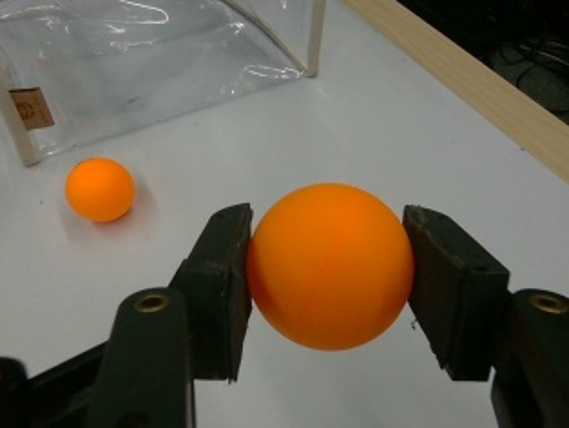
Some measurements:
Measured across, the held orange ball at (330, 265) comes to 4 cm.
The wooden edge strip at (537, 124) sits 38 cm from the camera.
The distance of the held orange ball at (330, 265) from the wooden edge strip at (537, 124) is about 39 cm.
